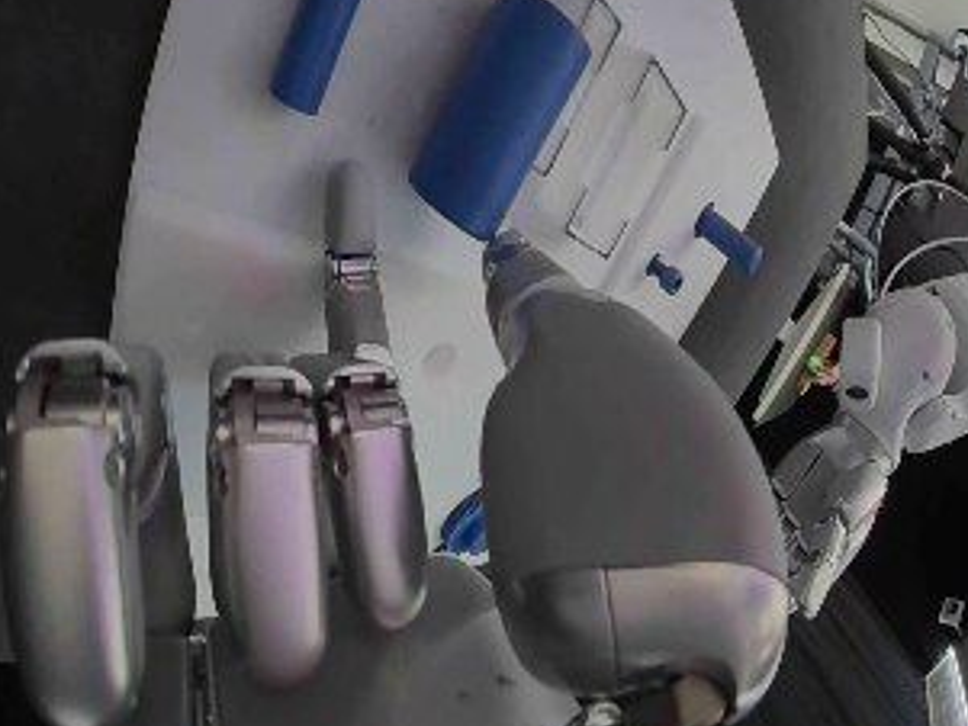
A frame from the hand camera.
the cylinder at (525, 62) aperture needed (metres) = 0.031
